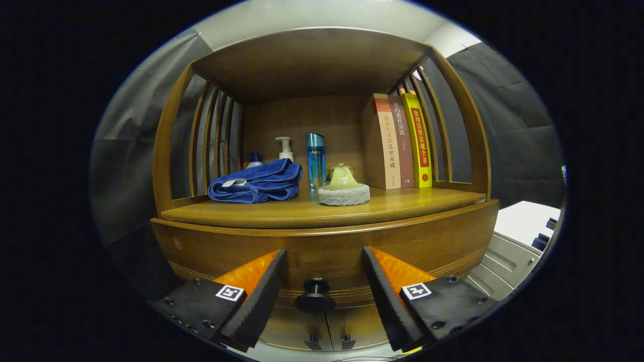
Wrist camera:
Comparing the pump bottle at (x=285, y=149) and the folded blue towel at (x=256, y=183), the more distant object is the pump bottle.
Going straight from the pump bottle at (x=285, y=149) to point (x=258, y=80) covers 28cm.
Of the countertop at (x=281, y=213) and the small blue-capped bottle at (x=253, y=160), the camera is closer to the countertop.
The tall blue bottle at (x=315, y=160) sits 48cm from the camera.
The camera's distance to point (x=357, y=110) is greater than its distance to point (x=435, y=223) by 35cm.
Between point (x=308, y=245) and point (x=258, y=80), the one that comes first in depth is point (x=308, y=245).
